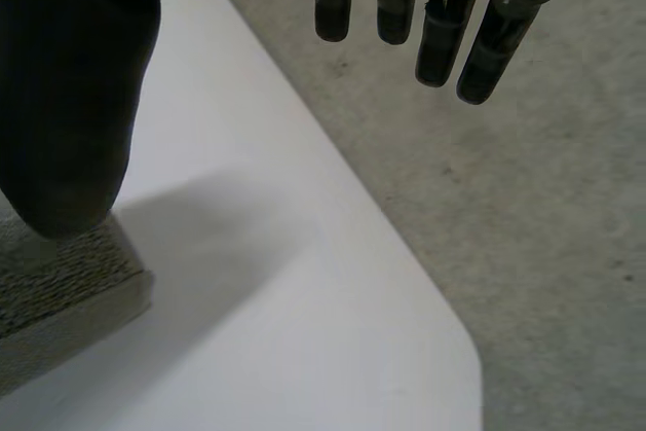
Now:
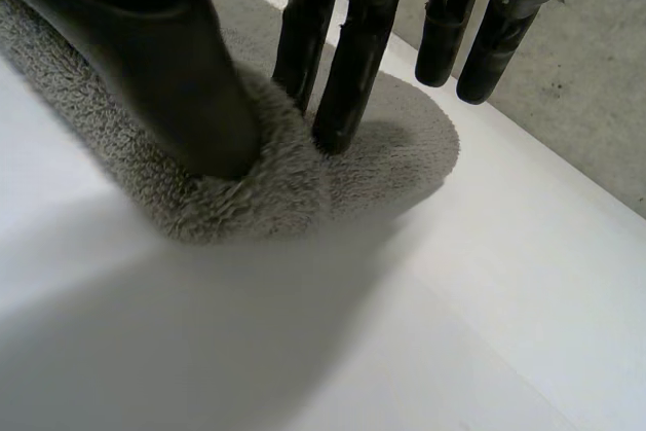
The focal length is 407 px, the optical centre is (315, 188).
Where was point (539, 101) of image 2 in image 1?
[323, 76]
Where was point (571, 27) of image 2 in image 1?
[364, 4]
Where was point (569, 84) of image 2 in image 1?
[351, 66]
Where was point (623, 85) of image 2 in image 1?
[395, 81]
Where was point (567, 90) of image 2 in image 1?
[349, 71]
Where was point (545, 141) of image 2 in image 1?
[321, 120]
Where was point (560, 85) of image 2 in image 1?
[344, 65]
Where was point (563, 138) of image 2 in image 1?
[336, 121]
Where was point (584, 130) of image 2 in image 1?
[356, 117]
